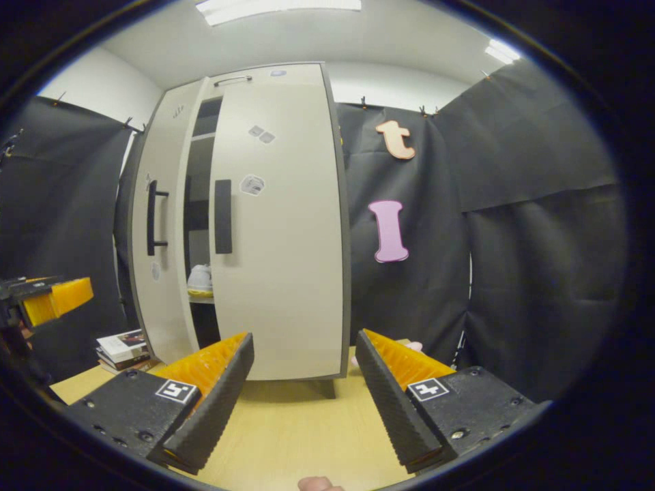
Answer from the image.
**Question:** What's the distance from my viewpoint to the white shoe seen at 200,279?
**Answer:** 396 mm

**Question:** From where this photo was taken, how far away is the surface at 459,249?
**Answer:** 973 mm

**Question:** How far is the surface at 299,258 from where the picture was taken?
**Answer:** 404 mm

**Question:** Can you tell if the surface at 428,229 is more than 2100 mm away from the camera? Return a boolean.
**Answer:** False

**Question:** Say whether the surface at 464,309 sits closer to the lens than the surface at 232,330 does. Return a boolean.
**Answer:** False

**Question:** Quick one: the surface at 298,374 or the surface at 441,236, which is farther out from the camera?
**Answer:** The surface at 441,236

